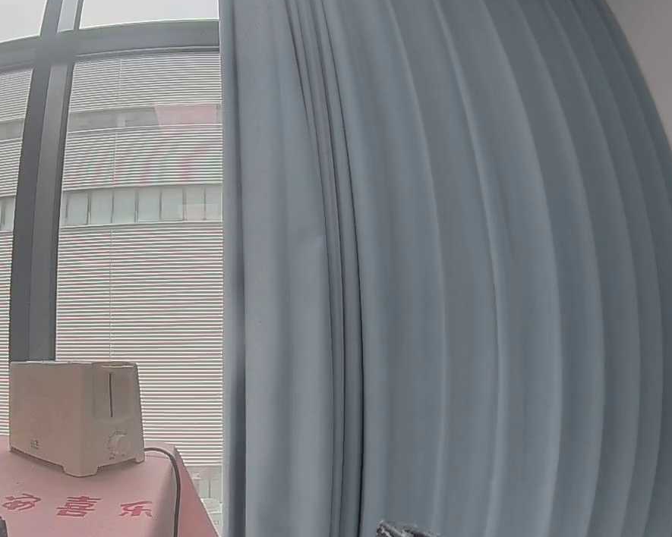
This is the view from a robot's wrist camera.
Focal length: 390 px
Comparing the spot at (242, 331) with the spot at (203, 179), the nearer to the camera is the spot at (242, 331).
Between the spot at (411, 348) and the spot at (203, 179), the distance is 73 cm.
The camera is separated from the spot at (411, 348) by 99 cm.
The distance of the spot at (67, 51) from the spot at (252, 84) is about 70 cm.
The camera sees the spot at (153, 357) at a depth of 96 cm.
From the lens, the spot at (252, 84) is about 98 cm away.
In this image, the depth of the spot at (91, 262) is roughly 96 cm.
